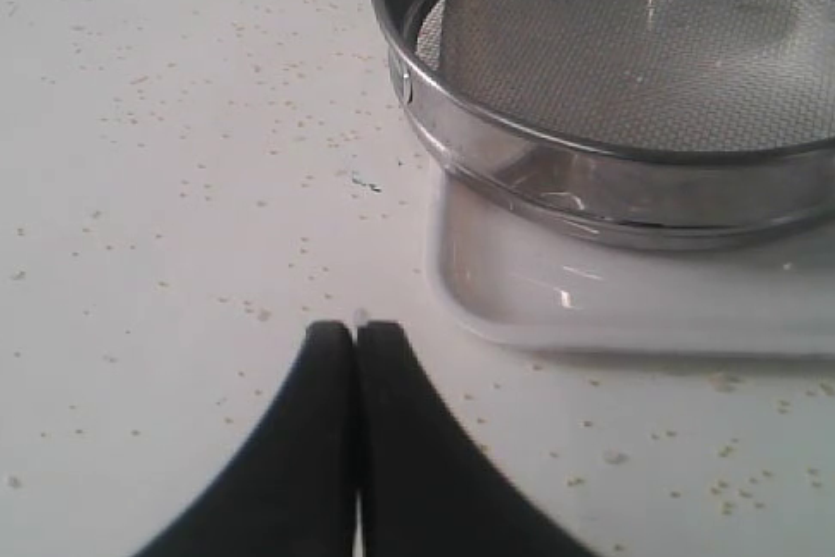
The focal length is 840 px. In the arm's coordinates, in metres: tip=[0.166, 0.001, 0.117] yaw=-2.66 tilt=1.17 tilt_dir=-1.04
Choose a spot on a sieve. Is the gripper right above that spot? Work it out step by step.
Sieve: pixel (639, 24)
Where the gripper would land: below the picture
Error right in the picture ≈ 0.107 m
Error up in the picture ≈ 0.223 m
Picture right, in the arm's axes = (cos(yaw), sin(yaw)) = (cos(-2.66), sin(-2.66)) = (-0.886, -0.463)
Picture up, in the arm's axes = (-sin(yaw), cos(yaw)) = (0.463, -0.886)
Move = error right × picture right + error up × picture up = 0.107 × (-0.886, -0.463) + 0.223 × (0.463, -0.886) = (0.008, -0.247) m
Target = tip + move = (0.166, 0.001) + (0.008, -0.247) = (0.174, -0.246) m
Distance to move = √(0.008² + (-0.247)²) = 0.247 m
Lined up (within 0.02 m)? 0.247 ≥ 0.02, so no
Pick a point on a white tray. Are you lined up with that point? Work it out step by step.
White tray: pixel (811, 294)
Where the gripper would land: below the picture
Error right in the picture ≈ 0.130 m
Error up in the picture ≈ 0.098 m
Picture right, in the arm's axes = (cos(yaw), sin(yaw)) = (cos(-2.66), sin(-2.66)) = (-0.886, -0.463)
Picture up, in the arm's axes = (-sin(yaw), cos(yaw)) = (0.463, -0.886)
Move = error right × picture right + error up × picture up = 0.130 × (-0.886, -0.463) + 0.098 × (0.463, -0.886) = (-0.070, -0.147) m
Target = tip + move = (0.166, 0.001) + (-0.070, -0.147) = (0.096, -0.146) m
Distance to move = √((-0.070)² + (-0.147)²) = 0.163 m
Lined up (within 0.02 m)? 0.163 ≥ 0.02, so no
